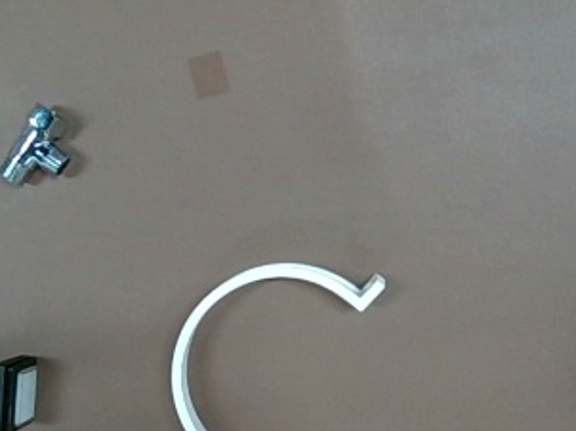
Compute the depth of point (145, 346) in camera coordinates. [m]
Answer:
I'd estimate 0.543 metres.
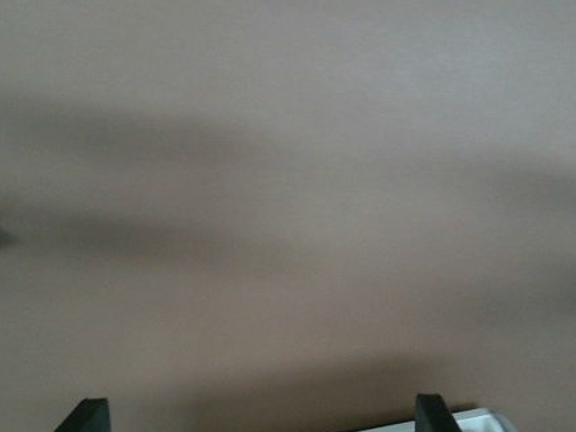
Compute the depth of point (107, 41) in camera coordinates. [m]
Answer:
I'd estimate 0.367 metres.
